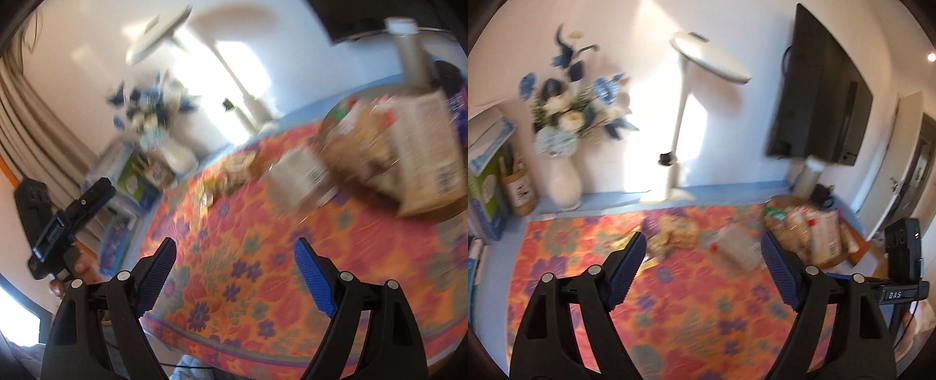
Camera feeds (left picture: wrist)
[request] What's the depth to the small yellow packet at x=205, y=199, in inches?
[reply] about 15.3 inches
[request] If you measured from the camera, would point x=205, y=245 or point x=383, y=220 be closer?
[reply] point x=383, y=220
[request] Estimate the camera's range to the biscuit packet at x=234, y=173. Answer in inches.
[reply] about 14.2 inches
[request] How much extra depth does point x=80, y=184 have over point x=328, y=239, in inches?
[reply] about 17.4 inches
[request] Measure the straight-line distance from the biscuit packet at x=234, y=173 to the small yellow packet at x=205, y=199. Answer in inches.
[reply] about 3.3 inches
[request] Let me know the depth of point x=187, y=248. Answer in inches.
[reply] about 14.2 inches
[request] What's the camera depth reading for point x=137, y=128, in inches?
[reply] about 18.8 inches
